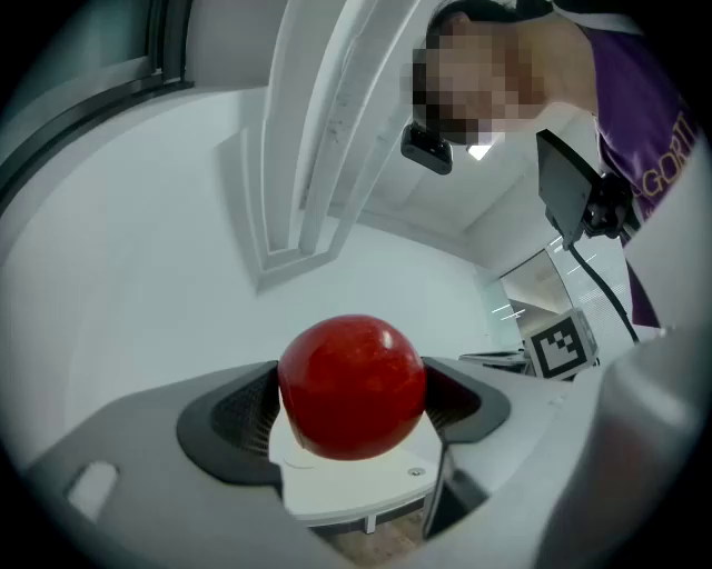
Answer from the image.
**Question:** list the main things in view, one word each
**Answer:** sphere, gripper, person, table, marker, wall

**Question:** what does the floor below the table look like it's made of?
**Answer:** It looks like wood.

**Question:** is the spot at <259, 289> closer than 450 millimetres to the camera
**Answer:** No.

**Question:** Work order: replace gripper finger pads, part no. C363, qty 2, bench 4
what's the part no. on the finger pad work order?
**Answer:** The part number is C363.

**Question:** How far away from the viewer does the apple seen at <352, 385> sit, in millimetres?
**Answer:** 54

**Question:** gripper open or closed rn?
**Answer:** closed on a red object

